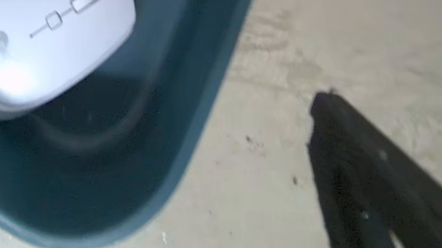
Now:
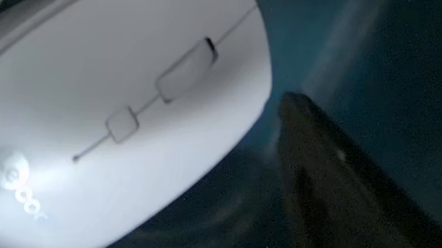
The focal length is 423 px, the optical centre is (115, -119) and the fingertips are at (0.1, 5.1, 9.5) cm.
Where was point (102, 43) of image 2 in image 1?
out of view
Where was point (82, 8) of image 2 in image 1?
out of view
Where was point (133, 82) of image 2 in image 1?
[58, 1]
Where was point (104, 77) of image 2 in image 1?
out of view
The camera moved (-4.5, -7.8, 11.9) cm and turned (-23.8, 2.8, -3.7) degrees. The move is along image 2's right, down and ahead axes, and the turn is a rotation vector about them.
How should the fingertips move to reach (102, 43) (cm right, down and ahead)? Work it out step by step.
Same point in image 1: out of view, so can't triangulate
Depth: about 9.9 cm
Right of the camera: about -0.3 cm
Down from the camera: about 3.5 cm
From the fingertips = (right, down, depth) - fingertips = (-0.3, 3.5, 9.9) - (0.1, 5.1, 9.5) = (-0.4, -1.6, 0.4) cm
Would closing now pinch that exact spot? maybe
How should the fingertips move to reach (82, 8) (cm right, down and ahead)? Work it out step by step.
Same point in image 1: out of view, so can't triangulate
Depth: about 10.0 cm
Right of the camera: about -0.8 cm
Down from the camera: about 2.8 cm
From the fingertips = (right, down, depth) - fingertips = (-0.8, 2.8, 10.0) - (0.1, 5.1, 9.5) = (-0.9, -2.3, 0.5) cm
Would closing now pinch that exact spot? no
